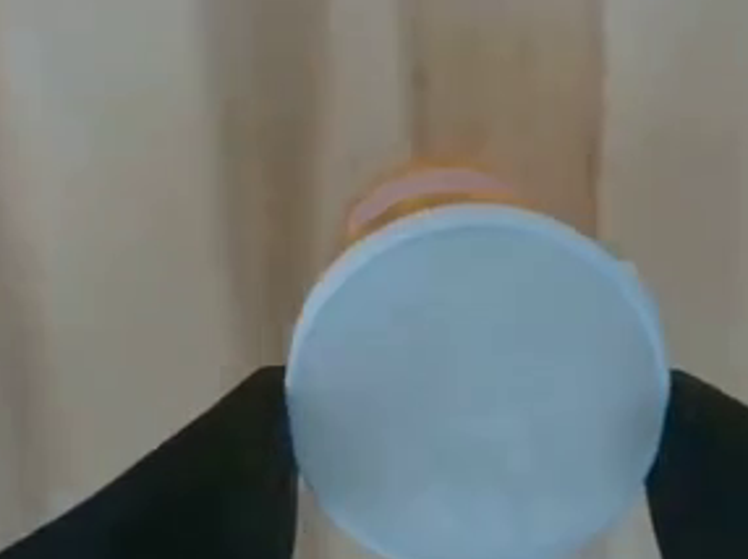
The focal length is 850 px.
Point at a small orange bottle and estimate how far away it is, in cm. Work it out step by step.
Position in the image: (477, 416)
Edge pixels: (308, 300), (647, 475)
Size in pixels = √((647 − 308)² + (475 − 300)²) = 382 px
True size ≈ 4.4 cm
Distance = focal length × true size / size in pixels = 850 × 4.4 / 382 = 9.8 cm
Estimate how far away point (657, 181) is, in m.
0.196
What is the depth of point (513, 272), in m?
0.093
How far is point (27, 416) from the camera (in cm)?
20.6
